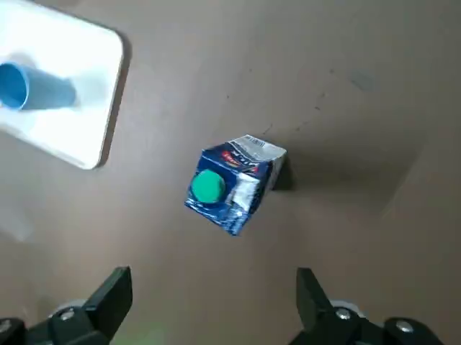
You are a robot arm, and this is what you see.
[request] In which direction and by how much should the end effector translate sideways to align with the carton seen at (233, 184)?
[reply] 10 mm right or so.
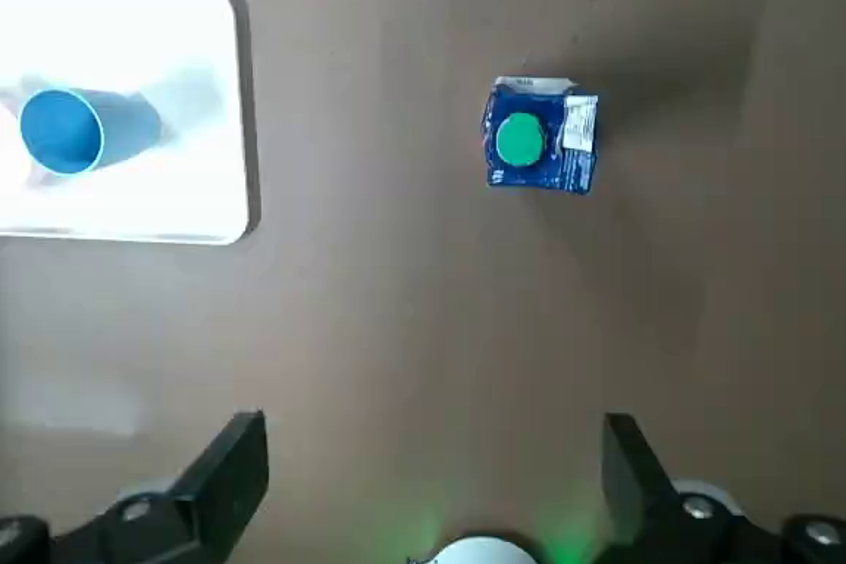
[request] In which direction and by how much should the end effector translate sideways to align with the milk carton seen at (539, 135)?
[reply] 54 mm right or so.
